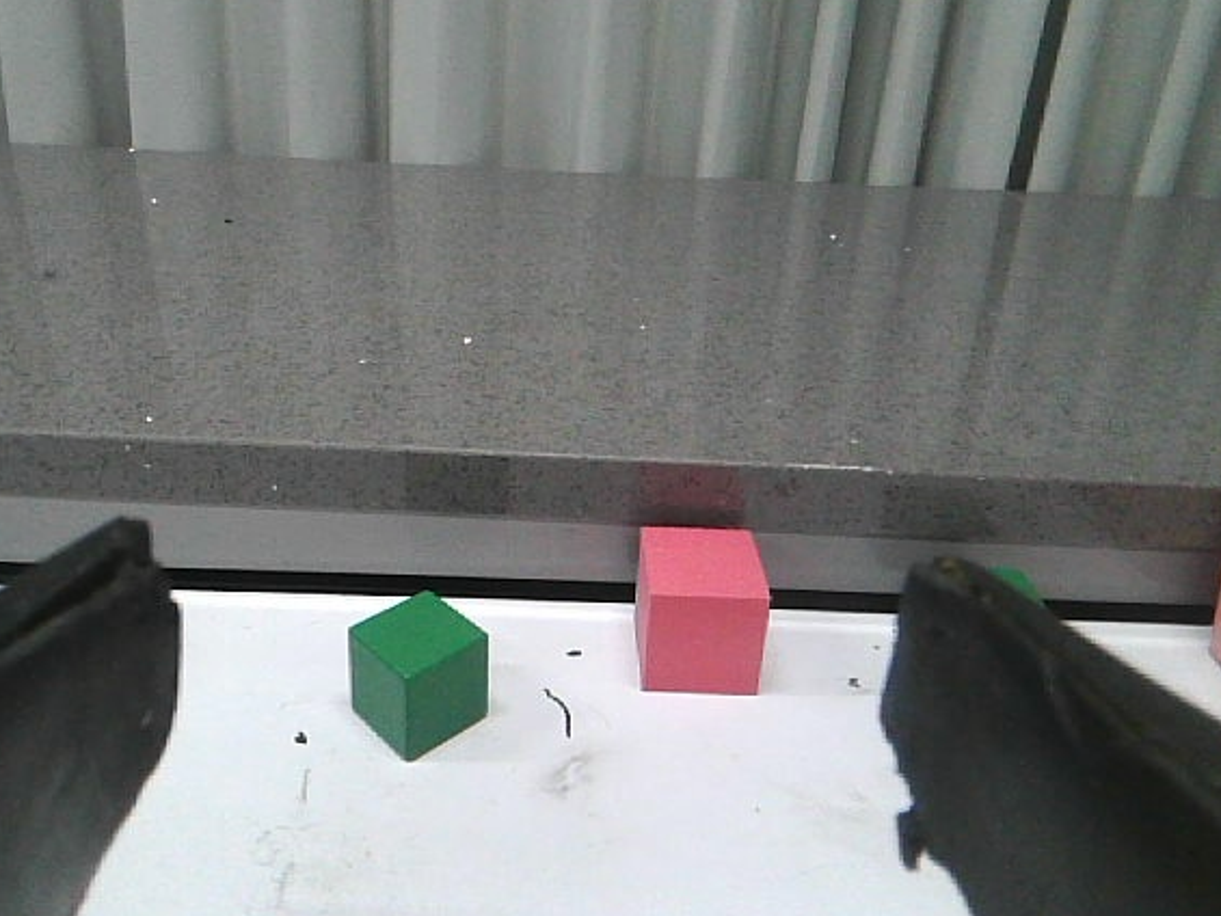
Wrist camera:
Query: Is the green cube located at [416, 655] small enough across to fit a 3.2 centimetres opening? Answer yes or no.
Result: no
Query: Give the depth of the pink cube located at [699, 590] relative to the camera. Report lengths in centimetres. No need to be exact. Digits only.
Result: 51
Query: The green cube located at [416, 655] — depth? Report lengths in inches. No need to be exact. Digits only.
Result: 19
